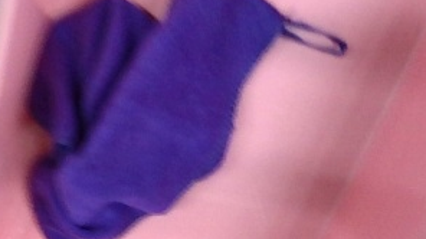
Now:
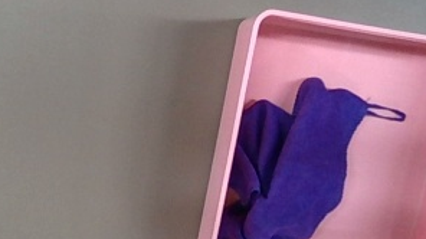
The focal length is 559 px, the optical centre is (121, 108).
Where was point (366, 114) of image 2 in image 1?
[280, 36]
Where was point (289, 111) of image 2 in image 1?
[159, 15]
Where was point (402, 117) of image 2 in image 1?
[341, 48]
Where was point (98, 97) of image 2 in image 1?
out of view
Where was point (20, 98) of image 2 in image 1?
out of view
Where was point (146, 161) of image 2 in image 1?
out of view
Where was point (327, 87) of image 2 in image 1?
out of view
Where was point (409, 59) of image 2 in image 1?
out of view
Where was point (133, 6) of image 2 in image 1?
out of view
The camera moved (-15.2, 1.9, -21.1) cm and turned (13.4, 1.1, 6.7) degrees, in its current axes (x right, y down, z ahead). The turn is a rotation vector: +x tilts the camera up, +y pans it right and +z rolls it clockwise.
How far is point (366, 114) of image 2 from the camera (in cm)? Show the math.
Match in image 1: (280, 36)
Lens distortion: small
Without the rotation = (280, 36) rotated by (-13.4, -1.1, -6.7) degrees = (266, 150)
Parallax in x = 266 - 366 = -100 px
Pixels from centre = 266 - 121 = 145 px
Depth = (focal length * move right - pixels from centre * move ahead) / parallax = (559 * (-15.2) - 145 * (-21.1)) / (-100) = (-8496.8 - (-3059.5)) / (-100) = -5437.3 / (-100) = 54.4 cm
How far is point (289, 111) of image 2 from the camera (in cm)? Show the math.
Match in image 1: (159, 15)
Lens distortion: small
Without the rotation = (159, 15) rotated by (-13.4, -1.1, -6.7) degrees = (144, 143)
Parallax in x = 144 - 289 = -145 px
Pixels from centre = 144 - 121 = 23 px
Depth = (focal length * move right - pixels from centre * move ahead) / parallax = (559 * (-15.2) - 23 * (-21.1)) / (-145) = (-8496.8 - (-485.3)) / (-145) = -8011.5 / (-145) = 55.3 cm
